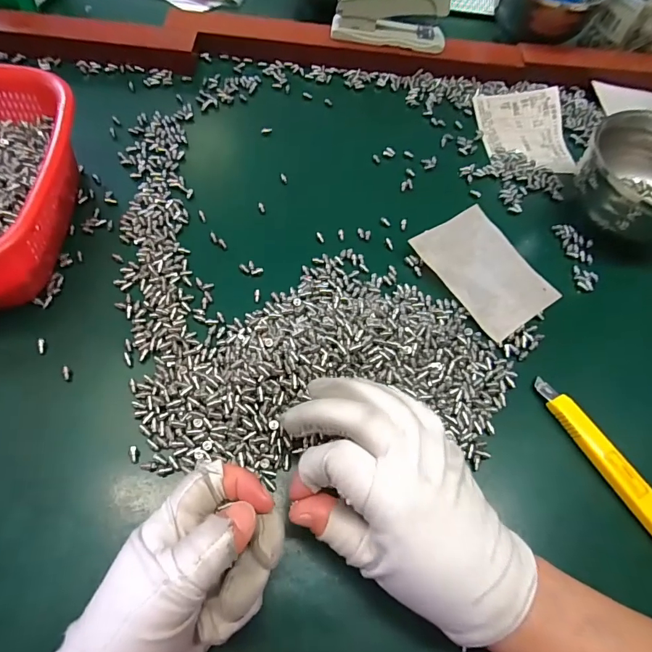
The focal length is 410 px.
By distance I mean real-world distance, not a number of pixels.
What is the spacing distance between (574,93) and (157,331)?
1.768 ft

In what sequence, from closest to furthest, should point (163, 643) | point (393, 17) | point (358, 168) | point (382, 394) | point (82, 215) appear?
point (163, 643) < point (382, 394) < point (82, 215) < point (358, 168) < point (393, 17)

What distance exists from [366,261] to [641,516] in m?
0.256

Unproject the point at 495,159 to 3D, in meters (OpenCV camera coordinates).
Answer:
(0.169, -0.168, 0.440)

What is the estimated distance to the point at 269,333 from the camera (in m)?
0.294

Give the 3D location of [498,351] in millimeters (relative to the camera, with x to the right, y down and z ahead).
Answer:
(131, 21, 325)

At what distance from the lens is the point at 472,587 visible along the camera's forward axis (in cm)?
18.3

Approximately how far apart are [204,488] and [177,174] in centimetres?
29.4

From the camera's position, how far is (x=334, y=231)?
36.3 centimetres

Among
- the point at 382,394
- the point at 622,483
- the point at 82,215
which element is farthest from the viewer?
the point at 82,215

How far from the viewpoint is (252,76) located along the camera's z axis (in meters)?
0.462

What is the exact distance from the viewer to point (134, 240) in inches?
12.98

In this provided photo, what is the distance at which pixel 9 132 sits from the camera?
1.056 feet

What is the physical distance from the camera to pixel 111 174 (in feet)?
1.207

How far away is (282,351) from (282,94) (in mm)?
322

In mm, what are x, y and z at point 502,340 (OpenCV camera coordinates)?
(135, 13, 327)

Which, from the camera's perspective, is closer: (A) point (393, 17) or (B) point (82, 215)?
(B) point (82, 215)

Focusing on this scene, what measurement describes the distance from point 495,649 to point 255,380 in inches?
7.55

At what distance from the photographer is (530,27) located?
1.720 feet

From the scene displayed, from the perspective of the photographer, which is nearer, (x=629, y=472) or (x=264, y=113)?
(x=629, y=472)

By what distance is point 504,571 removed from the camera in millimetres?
192

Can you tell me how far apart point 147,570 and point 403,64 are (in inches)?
21.11

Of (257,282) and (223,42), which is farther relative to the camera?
(223,42)
